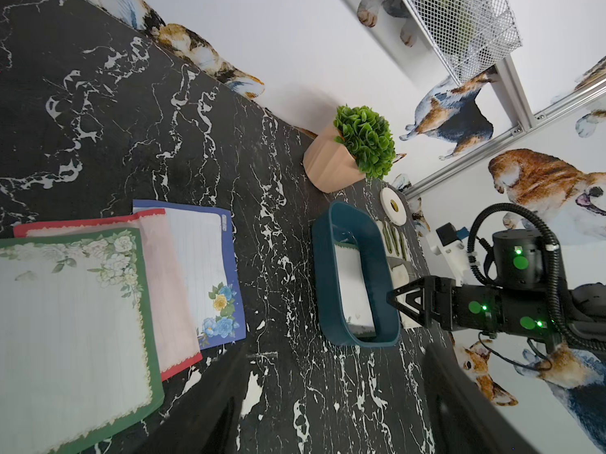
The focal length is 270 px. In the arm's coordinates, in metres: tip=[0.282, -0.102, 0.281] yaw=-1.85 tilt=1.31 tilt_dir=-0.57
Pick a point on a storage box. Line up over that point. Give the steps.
Storage box: pixel (327, 269)
Spot straight below the gripper: (112, 417)
Gap right in the picture ~ 0.212 m
Gap up in the picture ~ 0.197 m
Picture right, in the arm's axes = (cos(yaw), sin(yaw)) = (cos(-1.85), sin(-1.85)) = (-0.276, -0.961)
Picture up, in the arm's axes = (-sin(yaw), cos(yaw)) = (0.961, -0.276)
Move = gap right * picture right + gap up * picture up = 0.212 * (-0.276, -0.961) + 0.197 * (0.961, -0.276) = (0.131, -0.258) m
New position = tip + move = (0.282, -0.102) + (0.131, -0.258) = (0.413, -0.360) m
Distance to move = sqrt(0.131**2 + (-0.258)**2) = 0.289 m
Lined up before moving (within 0.02 m)? 0.289 >= 0.02, so no
